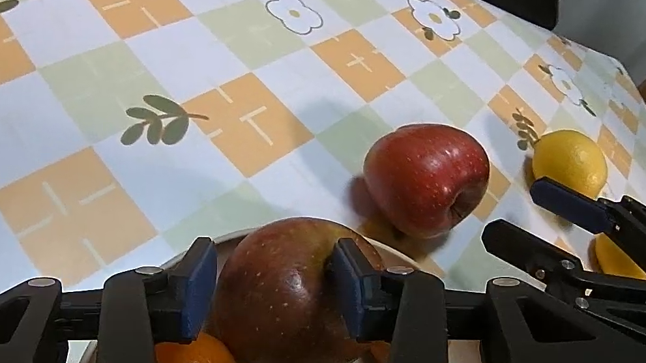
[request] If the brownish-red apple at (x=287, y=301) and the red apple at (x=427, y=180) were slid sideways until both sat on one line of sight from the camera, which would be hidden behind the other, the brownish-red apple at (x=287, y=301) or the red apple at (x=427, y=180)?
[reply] The red apple.
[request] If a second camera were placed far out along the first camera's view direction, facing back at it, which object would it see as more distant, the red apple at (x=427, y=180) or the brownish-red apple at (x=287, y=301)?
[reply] The brownish-red apple.
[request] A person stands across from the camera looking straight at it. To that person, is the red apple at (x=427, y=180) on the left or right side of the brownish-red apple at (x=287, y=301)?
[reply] Left.
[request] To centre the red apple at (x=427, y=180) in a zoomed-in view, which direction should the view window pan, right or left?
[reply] Right.
